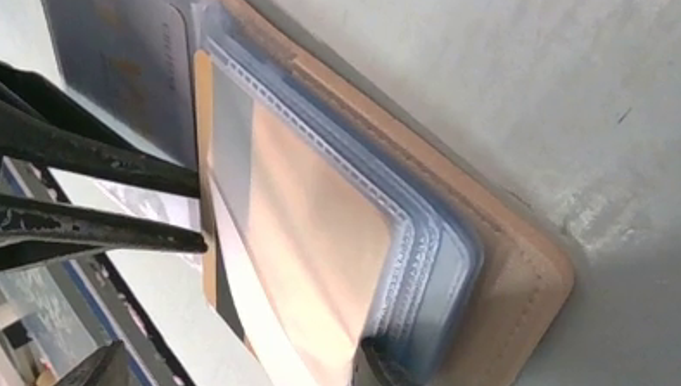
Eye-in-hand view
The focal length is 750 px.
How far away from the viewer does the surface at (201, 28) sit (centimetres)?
about 14 centimetres
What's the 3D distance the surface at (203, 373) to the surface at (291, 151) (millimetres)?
about 183 millimetres
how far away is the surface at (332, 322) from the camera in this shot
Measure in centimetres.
about 15 centimetres
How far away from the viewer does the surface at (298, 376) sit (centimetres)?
about 17 centimetres
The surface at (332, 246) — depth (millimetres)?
about 135 millimetres
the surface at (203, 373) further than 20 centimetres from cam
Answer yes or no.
yes
